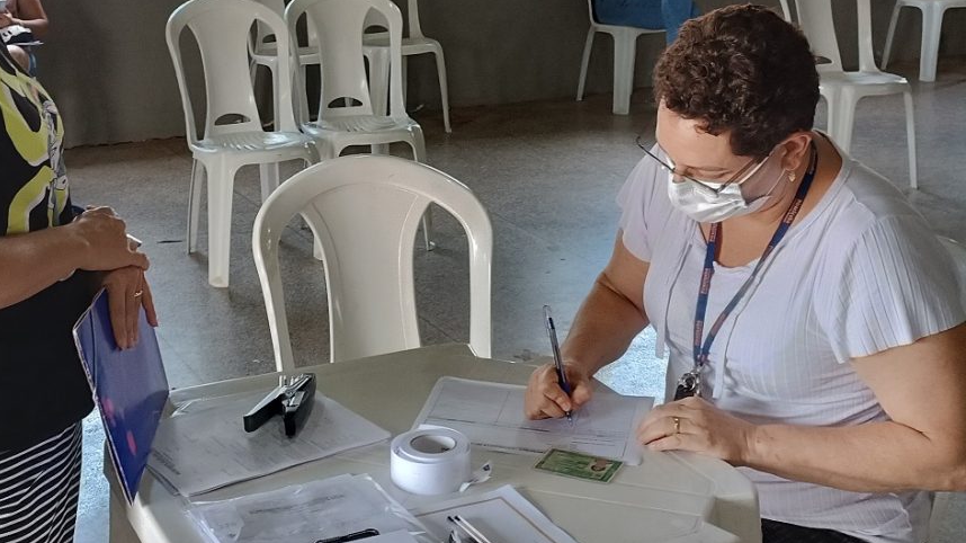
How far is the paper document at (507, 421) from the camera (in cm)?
166.6
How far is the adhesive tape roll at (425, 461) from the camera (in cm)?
146.9
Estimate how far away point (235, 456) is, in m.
1.594
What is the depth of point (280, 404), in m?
1.643
